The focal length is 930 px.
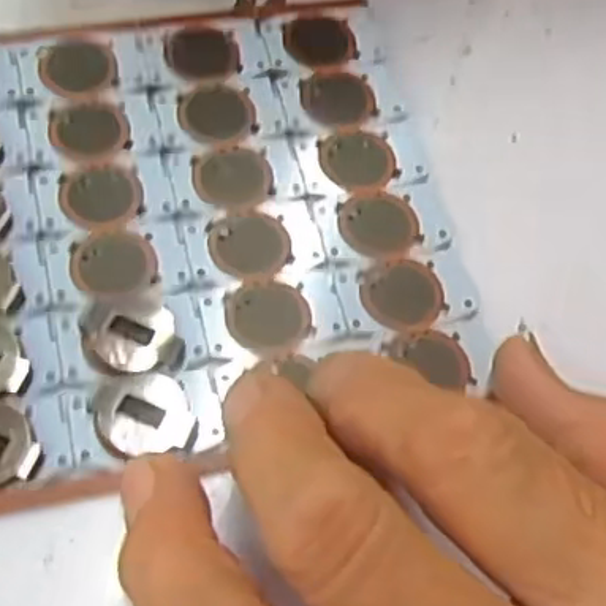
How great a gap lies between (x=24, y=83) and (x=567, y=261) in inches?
5.23

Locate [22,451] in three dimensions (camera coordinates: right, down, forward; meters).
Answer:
(-0.053, 0.028, 0.175)

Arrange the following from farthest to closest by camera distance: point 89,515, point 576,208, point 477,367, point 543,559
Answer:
point 576,208 → point 477,367 → point 89,515 → point 543,559

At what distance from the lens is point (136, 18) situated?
23.3 cm

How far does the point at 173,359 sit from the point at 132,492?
0.031 m

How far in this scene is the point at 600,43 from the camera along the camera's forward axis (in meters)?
0.256

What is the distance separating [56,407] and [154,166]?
0.062 m

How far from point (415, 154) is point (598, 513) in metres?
0.110

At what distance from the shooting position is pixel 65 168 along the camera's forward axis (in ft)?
0.689

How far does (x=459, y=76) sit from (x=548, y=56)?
0.090 ft

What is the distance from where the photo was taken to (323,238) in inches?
8.27

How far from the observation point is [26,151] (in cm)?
21.0

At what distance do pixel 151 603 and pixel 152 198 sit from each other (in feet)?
0.314

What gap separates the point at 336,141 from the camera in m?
0.222

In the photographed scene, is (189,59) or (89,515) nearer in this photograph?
(89,515)

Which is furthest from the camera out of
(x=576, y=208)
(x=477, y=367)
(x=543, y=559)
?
(x=576, y=208)

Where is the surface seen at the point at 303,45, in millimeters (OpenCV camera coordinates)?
(0, -65, 235)

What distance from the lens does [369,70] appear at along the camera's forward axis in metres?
0.234

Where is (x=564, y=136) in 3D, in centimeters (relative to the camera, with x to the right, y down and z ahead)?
(6.6, -4.2, 23.8)

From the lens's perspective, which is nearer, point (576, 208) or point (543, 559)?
point (543, 559)

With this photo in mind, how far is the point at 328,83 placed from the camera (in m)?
0.231

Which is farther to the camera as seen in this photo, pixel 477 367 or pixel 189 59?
pixel 189 59

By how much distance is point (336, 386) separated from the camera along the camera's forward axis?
0.178m
